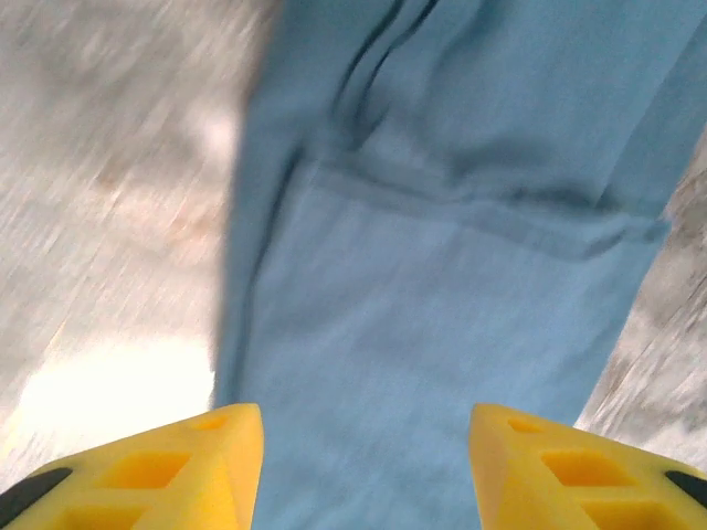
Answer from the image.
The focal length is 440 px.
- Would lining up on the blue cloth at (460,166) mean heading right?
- Yep.
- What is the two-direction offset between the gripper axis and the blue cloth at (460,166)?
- Right 3.6cm; up 3.5cm.
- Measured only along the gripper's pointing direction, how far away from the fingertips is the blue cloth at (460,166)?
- Roughly 9.5cm.
